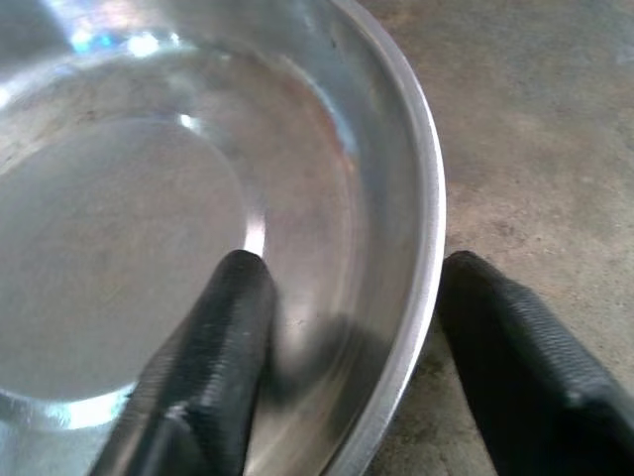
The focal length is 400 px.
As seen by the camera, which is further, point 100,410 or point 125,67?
point 125,67

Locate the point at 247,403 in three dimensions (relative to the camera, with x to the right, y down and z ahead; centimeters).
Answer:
(-1.2, 2.7, 6.4)

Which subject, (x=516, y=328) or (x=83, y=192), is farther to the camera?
(x=83, y=192)

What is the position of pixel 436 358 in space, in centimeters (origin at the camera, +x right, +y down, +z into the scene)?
(2.8, 2.9, 9.5)

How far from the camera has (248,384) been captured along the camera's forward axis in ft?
0.21

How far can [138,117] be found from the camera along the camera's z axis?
14.1 centimetres

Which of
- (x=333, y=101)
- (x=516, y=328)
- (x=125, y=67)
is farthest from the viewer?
(x=125, y=67)

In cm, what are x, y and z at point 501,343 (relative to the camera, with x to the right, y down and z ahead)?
(3.2, 1.9, 7.1)

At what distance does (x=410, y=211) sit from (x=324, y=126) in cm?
4.9

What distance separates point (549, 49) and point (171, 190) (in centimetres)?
13.9

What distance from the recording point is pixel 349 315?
9.8cm

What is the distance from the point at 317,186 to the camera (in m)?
0.12

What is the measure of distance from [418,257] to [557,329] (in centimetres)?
2.7

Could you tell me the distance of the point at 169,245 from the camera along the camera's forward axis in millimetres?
118

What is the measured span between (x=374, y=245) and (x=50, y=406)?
92 mm

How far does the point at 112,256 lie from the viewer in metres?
0.12

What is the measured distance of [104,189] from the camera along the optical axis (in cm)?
12.9

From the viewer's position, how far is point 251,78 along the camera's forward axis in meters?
0.14

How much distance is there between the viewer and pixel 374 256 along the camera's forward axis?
0.10 m

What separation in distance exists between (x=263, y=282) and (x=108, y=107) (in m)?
0.10

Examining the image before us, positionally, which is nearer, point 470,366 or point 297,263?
point 470,366

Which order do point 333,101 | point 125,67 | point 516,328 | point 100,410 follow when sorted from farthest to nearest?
point 125,67
point 333,101
point 100,410
point 516,328

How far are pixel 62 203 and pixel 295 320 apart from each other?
86mm
